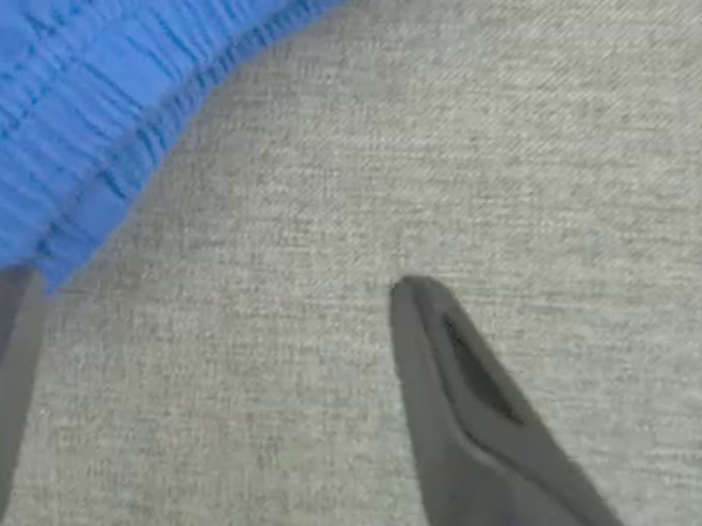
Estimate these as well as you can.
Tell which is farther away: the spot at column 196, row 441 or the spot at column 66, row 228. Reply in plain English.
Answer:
Seen from the camera, of the spot at column 196, row 441 and the spot at column 66, row 228 the further one is the spot at column 196, row 441.
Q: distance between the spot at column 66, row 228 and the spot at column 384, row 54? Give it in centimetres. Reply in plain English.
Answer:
distance from the spot at column 66, row 228 to the spot at column 384, row 54 is roughly 6.3 cm
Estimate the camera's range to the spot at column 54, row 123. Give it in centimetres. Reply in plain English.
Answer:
In this image, the depth of the spot at column 54, row 123 is roughly 11.4 cm.
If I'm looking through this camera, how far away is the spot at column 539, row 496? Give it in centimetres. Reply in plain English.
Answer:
From where the picture was taken, the spot at column 539, row 496 is about 8.1 cm away.
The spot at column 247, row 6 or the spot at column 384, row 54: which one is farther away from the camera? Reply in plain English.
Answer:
Of the spot at column 247, row 6 and the spot at column 384, row 54, the more distant from the viewpoint is the spot at column 384, row 54.
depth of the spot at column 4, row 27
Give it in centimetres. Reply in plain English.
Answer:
From where the picture was taken, the spot at column 4, row 27 is about 11.7 cm away.
